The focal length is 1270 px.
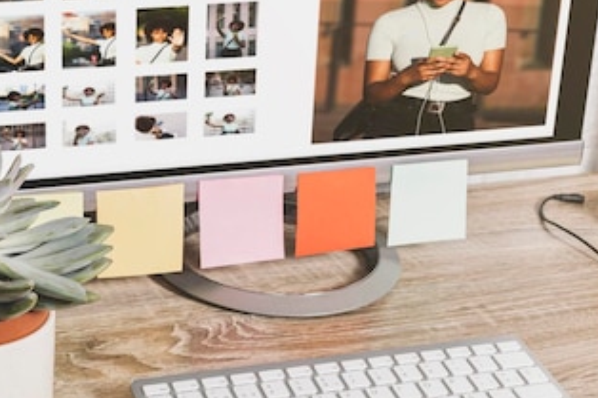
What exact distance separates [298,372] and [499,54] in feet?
1.09

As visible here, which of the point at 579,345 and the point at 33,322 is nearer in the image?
the point at 33,322

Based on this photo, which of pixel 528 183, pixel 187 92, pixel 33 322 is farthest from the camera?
pixel 528 183

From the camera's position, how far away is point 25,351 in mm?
802

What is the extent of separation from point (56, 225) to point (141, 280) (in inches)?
9.5

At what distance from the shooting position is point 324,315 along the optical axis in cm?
104

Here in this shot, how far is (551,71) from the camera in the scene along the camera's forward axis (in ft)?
3.62

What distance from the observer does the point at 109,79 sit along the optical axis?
3.10ft

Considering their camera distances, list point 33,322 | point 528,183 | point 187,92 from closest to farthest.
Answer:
point 33,322
point 187,92
point 528,183

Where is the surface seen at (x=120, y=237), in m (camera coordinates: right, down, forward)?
(-0.14, 0.03, 1.02)

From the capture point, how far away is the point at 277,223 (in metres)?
1.06

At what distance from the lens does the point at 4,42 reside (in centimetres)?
91

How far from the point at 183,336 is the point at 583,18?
1.41ft

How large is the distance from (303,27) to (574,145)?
29 centimetres

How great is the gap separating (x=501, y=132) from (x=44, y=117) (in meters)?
0.40

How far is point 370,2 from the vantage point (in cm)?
99

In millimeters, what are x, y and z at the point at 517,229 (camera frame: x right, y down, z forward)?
(211, 30, 1250)

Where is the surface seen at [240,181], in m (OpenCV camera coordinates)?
(-0.05, -0.01, 1.02)

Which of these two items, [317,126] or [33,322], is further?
[317,126]

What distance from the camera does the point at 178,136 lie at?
99cm

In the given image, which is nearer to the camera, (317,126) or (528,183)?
(317,126)

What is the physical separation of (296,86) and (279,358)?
21cm

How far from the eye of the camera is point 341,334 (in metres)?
1.01
